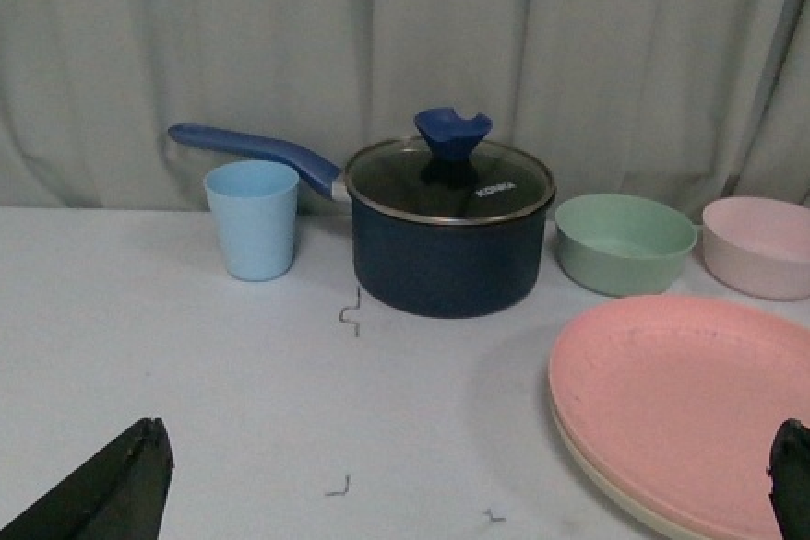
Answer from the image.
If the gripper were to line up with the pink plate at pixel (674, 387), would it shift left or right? right
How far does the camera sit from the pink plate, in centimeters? 49.6
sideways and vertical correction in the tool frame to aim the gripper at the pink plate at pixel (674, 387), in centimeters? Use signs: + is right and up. (18.4, -24.7)
